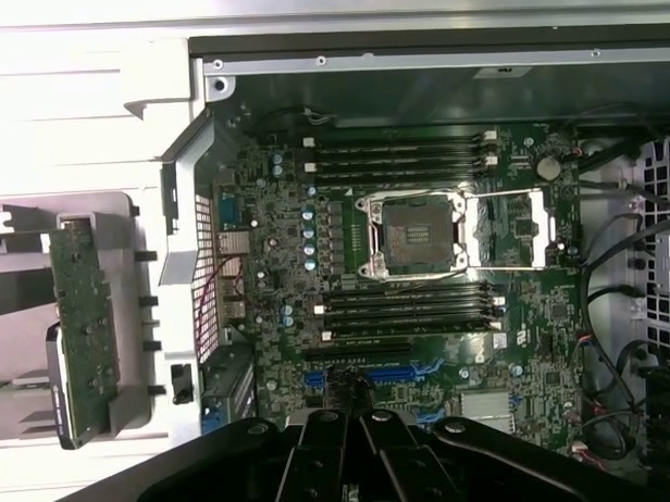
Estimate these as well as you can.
the surface at (664, 358) observed depth (inches)	14.2
the CPU socket at pixel (417, 234) depth from viewpoint (inches)	14.1
the surface at (383, 126) distance to camera (inches)	13.9
the surface at (572, 184) depth (from camera) (inches)	14.5
the surface at (110, 251) to the CPU socket at pixel (417, 234) dist (inches)	10.0
the surface at (110, 251) observed depth (inches)	13.7
the surface at (50, 457) camera depth (inches)	14.7
